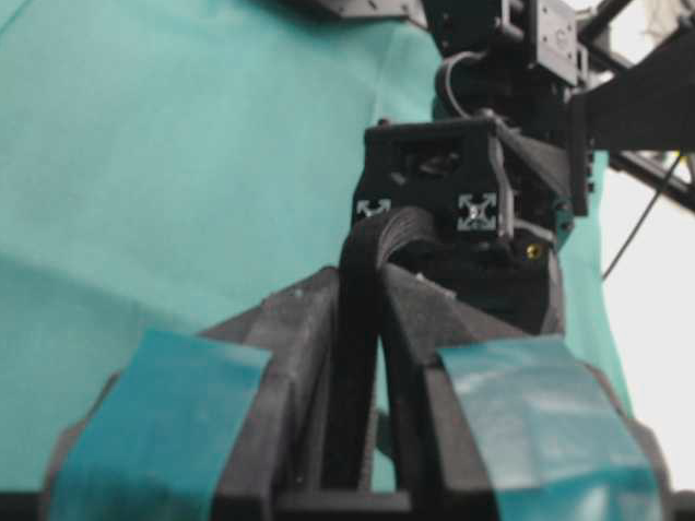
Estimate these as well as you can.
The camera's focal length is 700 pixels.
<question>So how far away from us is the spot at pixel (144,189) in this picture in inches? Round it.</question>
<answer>Somewhere near 17 inches.</answer>
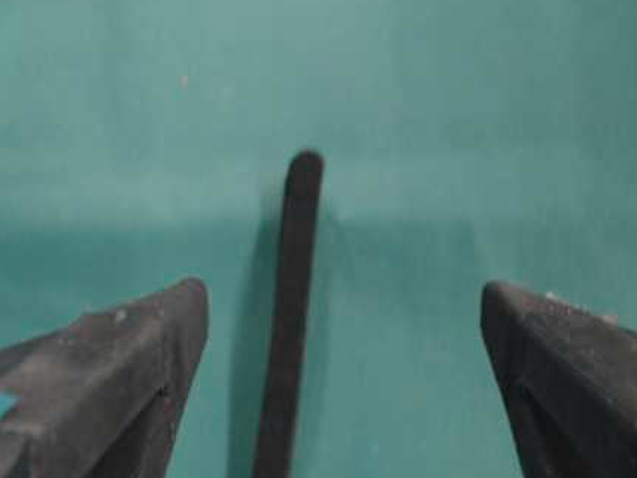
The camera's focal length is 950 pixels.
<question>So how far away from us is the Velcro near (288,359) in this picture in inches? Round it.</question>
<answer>Somewhere near 12 inches.</answer>
